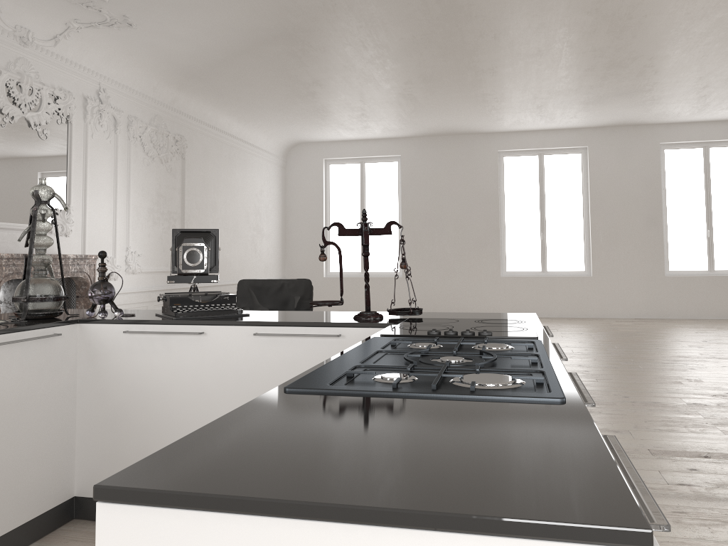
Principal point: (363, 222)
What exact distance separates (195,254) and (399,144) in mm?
7775

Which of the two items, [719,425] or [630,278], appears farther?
[630,278]

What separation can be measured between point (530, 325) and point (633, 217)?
1119 centimetres

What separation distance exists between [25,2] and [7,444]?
208 inches

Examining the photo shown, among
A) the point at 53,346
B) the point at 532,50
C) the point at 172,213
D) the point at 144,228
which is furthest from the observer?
the point at 172,213

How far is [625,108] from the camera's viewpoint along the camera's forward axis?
11115 millimetres

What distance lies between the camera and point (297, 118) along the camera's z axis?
11659mm

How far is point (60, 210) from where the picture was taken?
7000mm

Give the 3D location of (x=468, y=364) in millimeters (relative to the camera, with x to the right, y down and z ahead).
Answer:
(245, 332, 1475)

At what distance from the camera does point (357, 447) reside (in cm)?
83

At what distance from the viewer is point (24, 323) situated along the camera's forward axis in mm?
2639

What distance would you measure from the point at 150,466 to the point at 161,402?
2.13 m

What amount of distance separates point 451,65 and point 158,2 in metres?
3.95

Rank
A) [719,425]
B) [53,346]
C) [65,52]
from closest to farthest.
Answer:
[53,346] < [719,425] < [65,52]

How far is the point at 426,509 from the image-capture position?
0.62 m

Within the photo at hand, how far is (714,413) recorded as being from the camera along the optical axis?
4.63 metres

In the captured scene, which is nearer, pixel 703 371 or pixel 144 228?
pixel 703 371

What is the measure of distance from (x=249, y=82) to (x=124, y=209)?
2.66 m

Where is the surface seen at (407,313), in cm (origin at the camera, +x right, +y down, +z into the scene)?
(19, 40, 274)

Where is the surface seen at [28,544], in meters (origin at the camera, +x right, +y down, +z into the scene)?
(-1.35, 1.30, 2.54)

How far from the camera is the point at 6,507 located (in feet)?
7.95

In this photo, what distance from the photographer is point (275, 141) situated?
13.2m

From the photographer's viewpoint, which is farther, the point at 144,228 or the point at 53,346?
the point at 144,228
